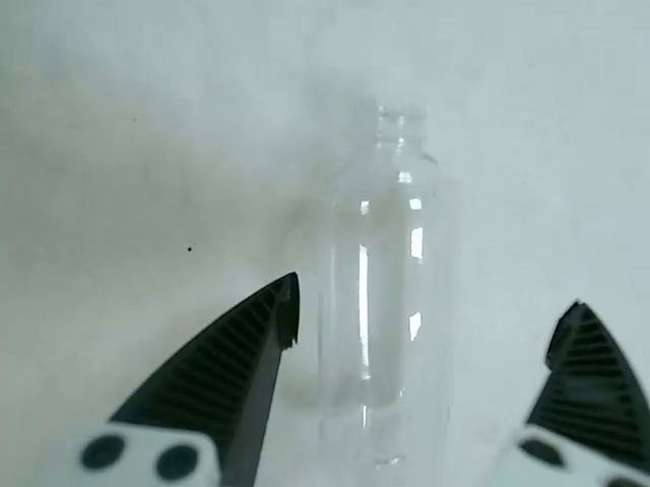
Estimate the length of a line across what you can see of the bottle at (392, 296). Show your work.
Physical size ~ 4.9 cm
Edges: (321, 295), (451, 298)
Size in pixels = sqrt((451 - 321)**2 + (298 - 295)**2) = 130 px
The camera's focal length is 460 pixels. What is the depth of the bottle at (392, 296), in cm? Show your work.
Depth = focal length * physical size / size in pixels = 460 * 4.9 / 130 = 17.3 cm
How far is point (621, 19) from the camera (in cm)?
16.8
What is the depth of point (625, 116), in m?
0.173
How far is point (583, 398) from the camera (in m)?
0.086
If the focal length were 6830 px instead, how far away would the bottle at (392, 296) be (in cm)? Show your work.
Depth = focal length * physical size / size in pixels = 6830 * 4.9 / 130 = 257.4 cm
